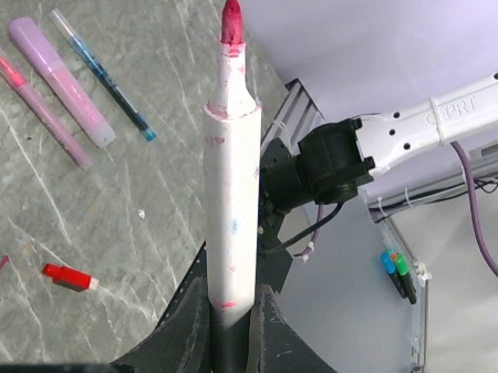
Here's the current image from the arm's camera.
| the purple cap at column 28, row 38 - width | 0.9 inches |
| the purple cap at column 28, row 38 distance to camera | 13.7 inches |
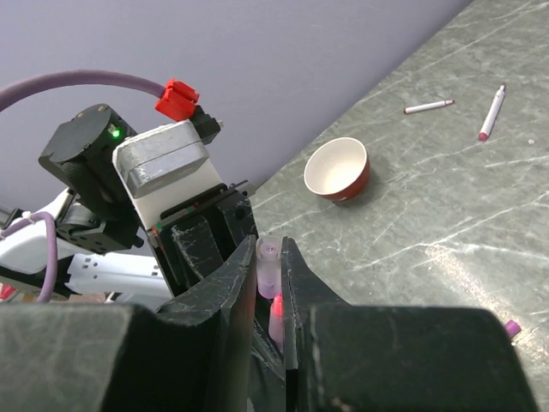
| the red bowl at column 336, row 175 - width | 4.6 inches |
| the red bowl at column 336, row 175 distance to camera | 24.0 inches |
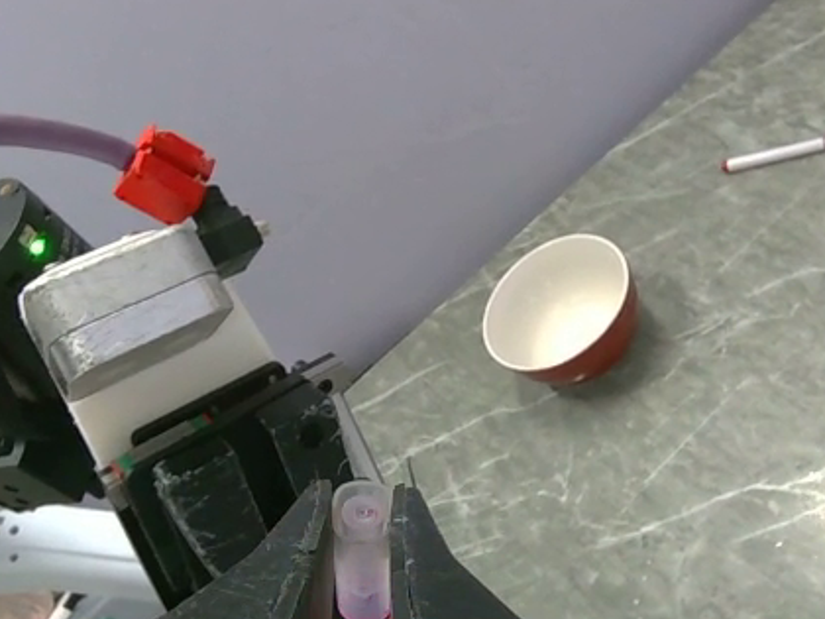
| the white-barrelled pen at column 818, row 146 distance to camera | 21.7 inches |
